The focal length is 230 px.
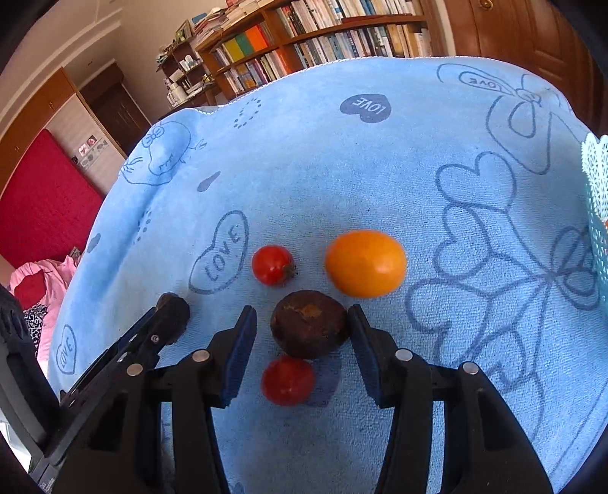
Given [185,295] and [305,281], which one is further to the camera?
[185,295]

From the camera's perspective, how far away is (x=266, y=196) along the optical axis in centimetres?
20.3

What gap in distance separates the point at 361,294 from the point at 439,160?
0.128 m

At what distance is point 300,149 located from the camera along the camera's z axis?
224mm

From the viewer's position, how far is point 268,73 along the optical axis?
121.4 centimetres

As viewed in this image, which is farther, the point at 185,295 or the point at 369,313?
the point at 185,295

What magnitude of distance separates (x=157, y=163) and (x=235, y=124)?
14.1 cm

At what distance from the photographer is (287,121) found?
272mm

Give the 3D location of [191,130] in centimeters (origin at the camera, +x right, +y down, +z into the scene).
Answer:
(-21.1, -23.0, 36.8)

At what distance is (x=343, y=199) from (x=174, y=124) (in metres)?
0.357

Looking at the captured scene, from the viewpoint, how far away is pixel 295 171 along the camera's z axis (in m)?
0.206

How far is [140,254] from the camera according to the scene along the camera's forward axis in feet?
0.798

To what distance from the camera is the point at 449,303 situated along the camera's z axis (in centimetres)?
10.5

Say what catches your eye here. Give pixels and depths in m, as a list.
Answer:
- towel (380, 152): 0.181 m
- red tomato (273, 264): 0.142 m

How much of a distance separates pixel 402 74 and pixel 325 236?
0.294m

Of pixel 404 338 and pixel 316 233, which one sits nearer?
pixel 404 338

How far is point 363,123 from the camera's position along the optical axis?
0.701 feet

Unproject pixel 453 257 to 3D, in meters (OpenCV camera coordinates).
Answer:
(0.090, 0.004, 0.117)
